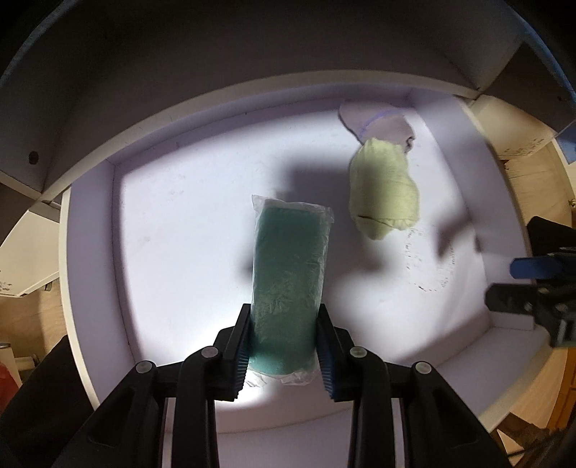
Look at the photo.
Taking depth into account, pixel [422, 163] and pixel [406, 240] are 8.6 cm apart.
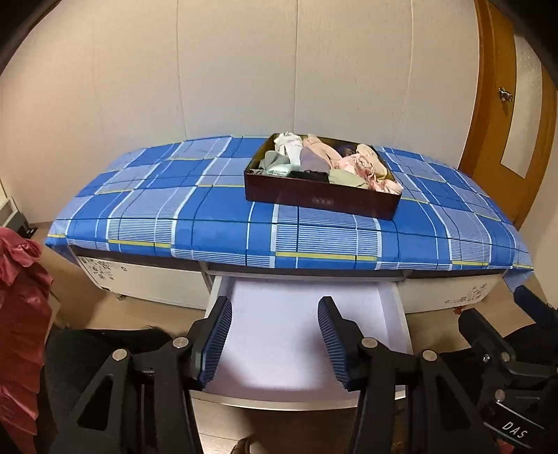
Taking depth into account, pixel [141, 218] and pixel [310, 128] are 56.6 cm apart.
